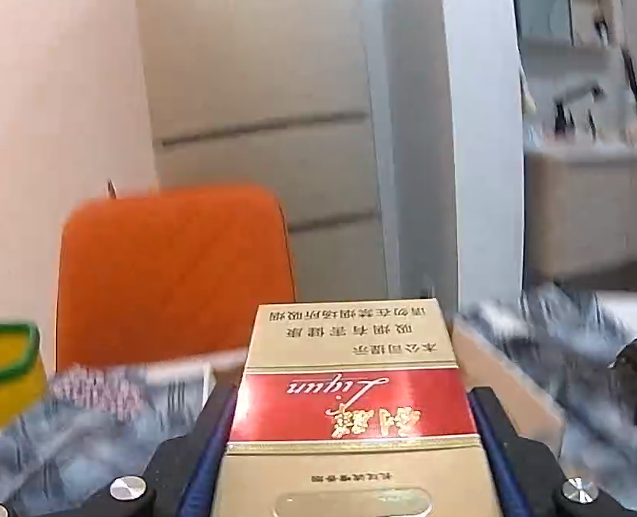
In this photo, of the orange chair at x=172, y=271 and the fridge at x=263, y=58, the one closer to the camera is the orange chair.
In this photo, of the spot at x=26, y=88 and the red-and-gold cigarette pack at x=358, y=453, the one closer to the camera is the red-and-gold cigarette pack at x=358, y=453.
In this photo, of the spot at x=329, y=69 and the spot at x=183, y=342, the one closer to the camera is the spot at x=183, y=342.
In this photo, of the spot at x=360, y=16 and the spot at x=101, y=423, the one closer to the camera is the spot at x=101, y=423.
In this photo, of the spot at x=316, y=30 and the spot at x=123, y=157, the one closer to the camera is the spot at x=316, y=30.
